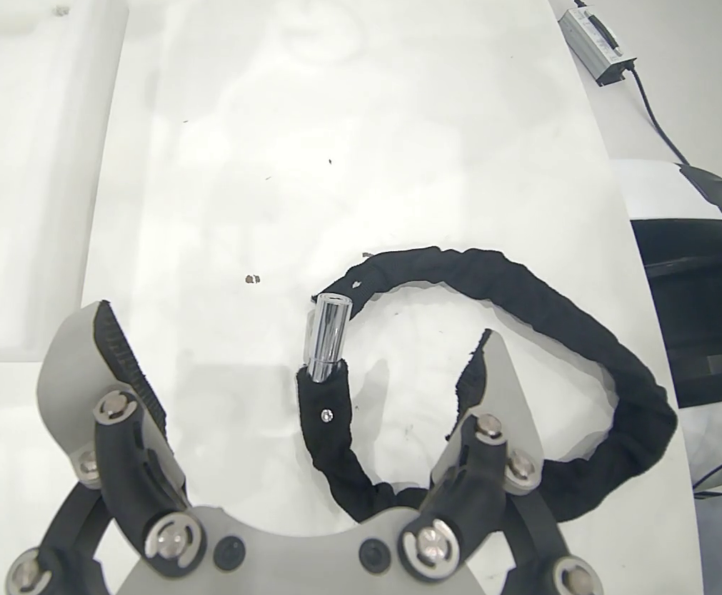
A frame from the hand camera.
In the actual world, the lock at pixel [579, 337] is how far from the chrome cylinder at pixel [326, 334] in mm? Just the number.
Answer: 160
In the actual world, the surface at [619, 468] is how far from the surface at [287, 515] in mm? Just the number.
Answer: 194
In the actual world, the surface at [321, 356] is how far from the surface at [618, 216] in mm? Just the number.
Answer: 260
